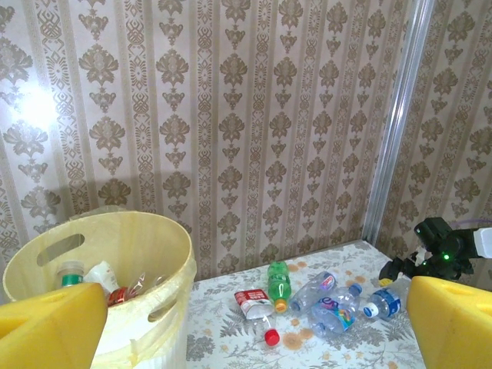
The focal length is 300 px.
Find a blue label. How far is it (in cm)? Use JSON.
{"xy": [390, 297], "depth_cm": 73.9}
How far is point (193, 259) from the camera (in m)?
0.476
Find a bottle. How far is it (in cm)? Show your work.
Location: (318, 287)
Edges: (306, 284), (318, 300)
Size in pixels = √((318 − 306)² + (300 − 284)²) = 20 px
True size ≈ 5.1 cm
Distance from the camera = focal length × true size ÷ size in pixels = 300 × 5.1 ÷ 20 = 76.5 cm
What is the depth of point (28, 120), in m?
0.556
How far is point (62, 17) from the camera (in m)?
0.522
